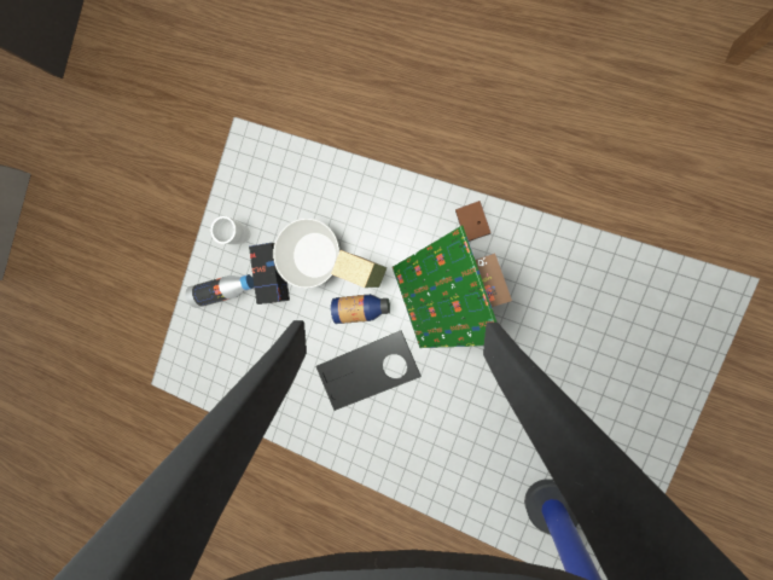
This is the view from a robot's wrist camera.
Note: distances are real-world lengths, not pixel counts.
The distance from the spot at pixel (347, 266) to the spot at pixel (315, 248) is 157 millimeters.
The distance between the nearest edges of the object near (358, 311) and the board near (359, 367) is 39 millimeters.
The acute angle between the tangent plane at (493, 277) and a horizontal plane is 0 deg.
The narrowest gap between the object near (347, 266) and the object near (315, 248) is 19 millimeters.
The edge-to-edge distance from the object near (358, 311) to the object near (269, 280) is 101 millimeters.
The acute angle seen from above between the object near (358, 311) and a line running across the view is 6 deg.
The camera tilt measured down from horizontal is 80 deg.
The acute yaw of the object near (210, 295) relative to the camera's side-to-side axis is 14 deg.
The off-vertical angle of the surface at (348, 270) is 90 deg.
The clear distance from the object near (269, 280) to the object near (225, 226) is 27 millimeters.
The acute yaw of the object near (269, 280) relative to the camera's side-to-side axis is 82 deg.
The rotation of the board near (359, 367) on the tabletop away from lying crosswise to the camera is 24 deg.
